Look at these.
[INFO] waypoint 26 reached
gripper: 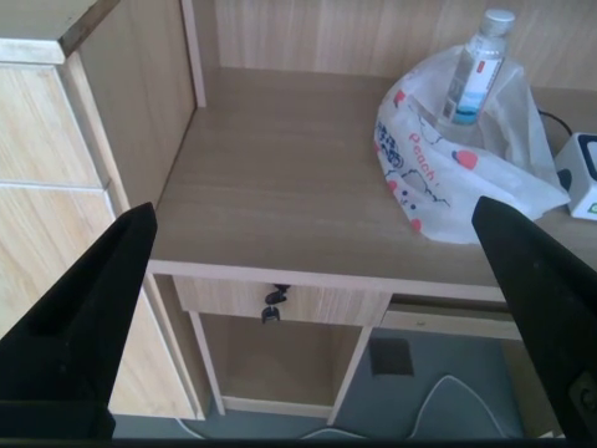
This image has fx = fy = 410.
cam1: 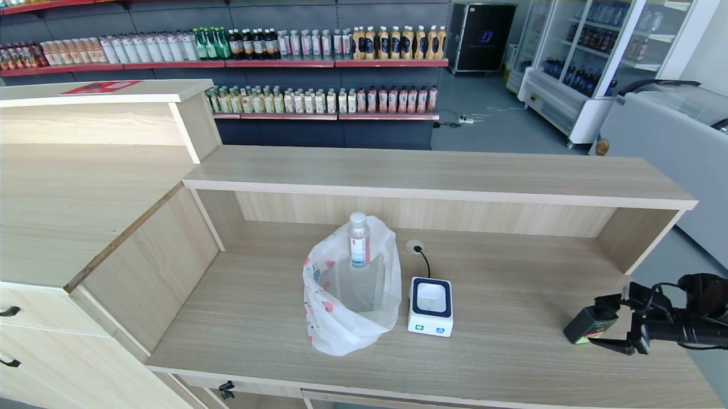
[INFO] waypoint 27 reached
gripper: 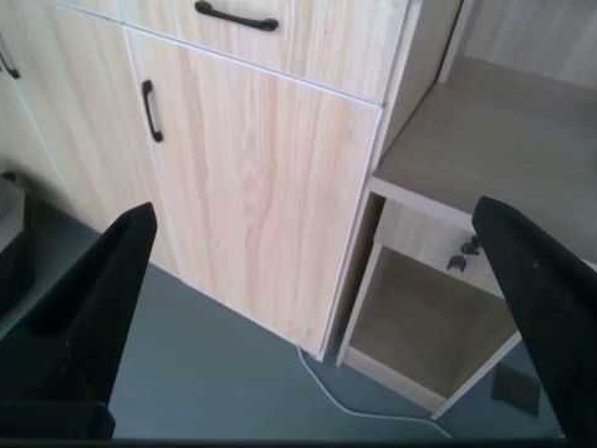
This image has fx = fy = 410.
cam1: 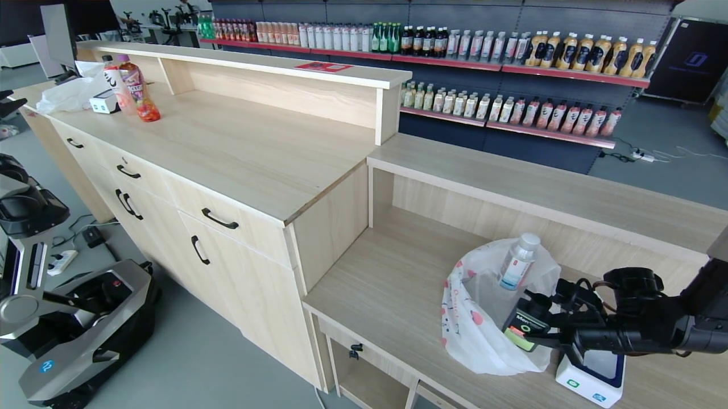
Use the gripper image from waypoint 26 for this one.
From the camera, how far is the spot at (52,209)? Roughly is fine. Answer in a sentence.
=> The range from the camera to the spot at (52,209) is 41 cm.
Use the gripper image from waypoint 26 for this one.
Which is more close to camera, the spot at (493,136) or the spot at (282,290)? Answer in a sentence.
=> Between the spot at (493,136) and the spot at (282,290), the lens is nearest to the spot at (282,290).
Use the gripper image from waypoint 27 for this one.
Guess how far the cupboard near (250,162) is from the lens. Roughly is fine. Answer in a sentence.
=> The estimated depth of the cupboard near (250,162) from the camera is 68 cm.
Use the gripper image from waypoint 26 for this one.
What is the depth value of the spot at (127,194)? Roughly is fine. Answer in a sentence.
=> Judging by eye, the spot at (127,194) is 42 cm from the camera.
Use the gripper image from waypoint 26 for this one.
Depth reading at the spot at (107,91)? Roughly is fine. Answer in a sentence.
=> Looking through the camera, the spot at (107,91) is about 37 cm away.
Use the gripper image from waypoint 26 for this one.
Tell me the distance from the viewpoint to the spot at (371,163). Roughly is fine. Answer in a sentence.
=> Looking through the camera, the spot at (371,163) is about 60 cm away.
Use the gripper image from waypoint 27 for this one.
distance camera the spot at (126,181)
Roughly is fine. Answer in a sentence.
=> Judging by eye, the spot at (126,181) is 91 cm from the camera.
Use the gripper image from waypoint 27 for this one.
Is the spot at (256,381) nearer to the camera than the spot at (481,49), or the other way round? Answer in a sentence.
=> Looking at the spot at (481,49) and the spot at (256,381), the camera sits closer to the spot at (481,49).
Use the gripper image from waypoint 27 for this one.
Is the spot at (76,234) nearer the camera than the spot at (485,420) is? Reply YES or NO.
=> NO
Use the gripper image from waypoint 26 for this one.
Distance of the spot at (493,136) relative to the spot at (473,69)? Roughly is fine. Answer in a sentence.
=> The distance of the spot at (473,69) from the spot at (493,136) is about 10 cm.
